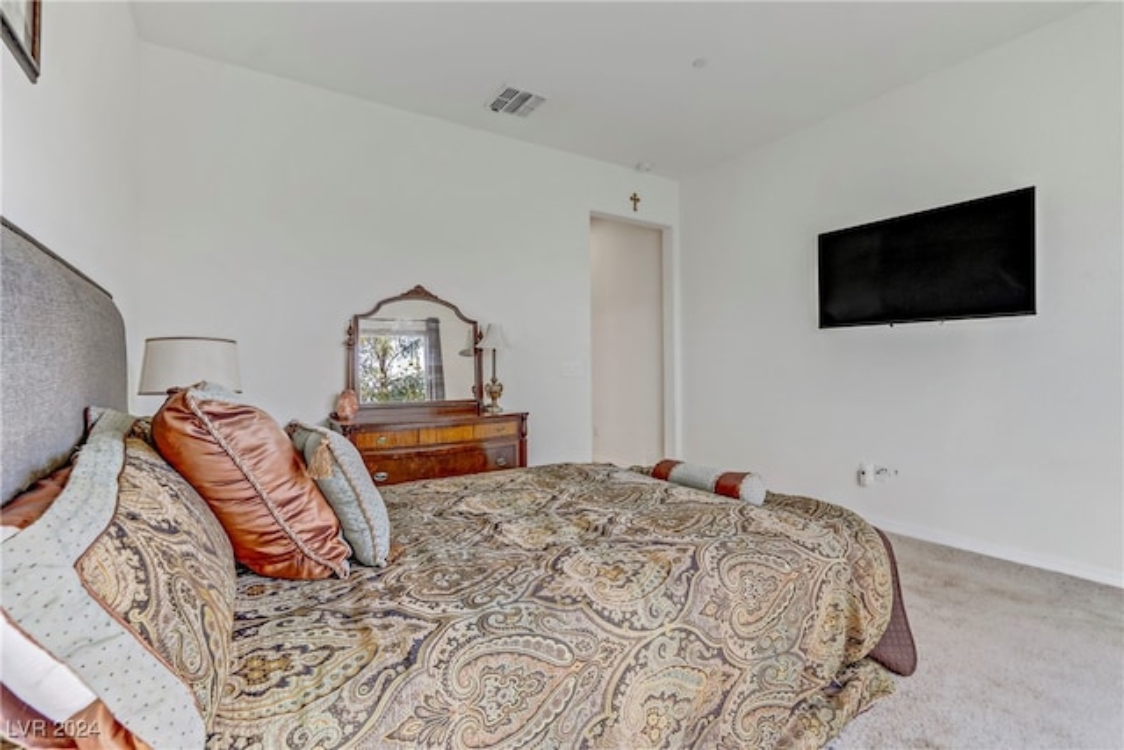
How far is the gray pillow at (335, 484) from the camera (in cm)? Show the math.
Edge pixels: (308, 424), (383, 567)
Actual size ~ 38.3 cm
Apparent size = sqrt((383 - 308)**2 + (567 - 424)**2) = 161 px
Focal length ~ 540 px
Depth = focal length * actual size / apparent size = 540 * 38.3 / 161 = 128.5 cm
